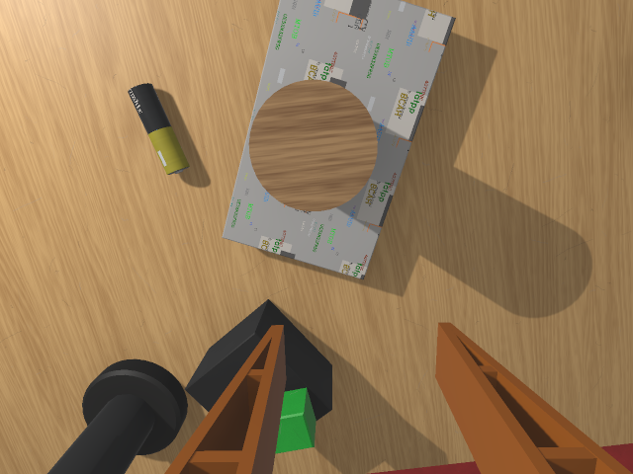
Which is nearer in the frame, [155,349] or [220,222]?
[220,222]

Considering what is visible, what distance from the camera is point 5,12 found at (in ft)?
0.94

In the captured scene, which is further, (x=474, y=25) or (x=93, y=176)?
(x=93, y=176)

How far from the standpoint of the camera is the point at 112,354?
0.35 meters

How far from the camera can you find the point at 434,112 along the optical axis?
29.0 centimetres

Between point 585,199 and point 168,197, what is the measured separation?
0.33 m

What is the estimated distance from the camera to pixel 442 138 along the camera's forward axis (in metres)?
0.29

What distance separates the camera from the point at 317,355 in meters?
0.33

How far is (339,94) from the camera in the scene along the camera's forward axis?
0.18m

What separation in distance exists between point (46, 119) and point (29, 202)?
71 millimetres

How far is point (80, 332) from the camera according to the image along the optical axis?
0.35 meters

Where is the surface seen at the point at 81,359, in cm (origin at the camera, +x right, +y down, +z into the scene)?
(-21.6, 11.3, 35.7)

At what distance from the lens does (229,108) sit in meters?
0.30

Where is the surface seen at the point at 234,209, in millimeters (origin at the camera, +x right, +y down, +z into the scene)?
(-60, -20, 288)

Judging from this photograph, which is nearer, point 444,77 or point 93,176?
point 444,77

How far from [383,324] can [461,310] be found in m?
0.07

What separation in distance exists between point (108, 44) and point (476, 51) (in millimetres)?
270

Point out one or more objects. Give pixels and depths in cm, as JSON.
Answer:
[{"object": "block", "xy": [296, 422], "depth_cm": 25.9}, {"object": "cylinder", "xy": [313, 145], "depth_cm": 18.9}, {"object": "battery", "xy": [158, 128], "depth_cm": 28.5}, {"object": "box", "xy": [391, 88], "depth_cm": 26.2}]
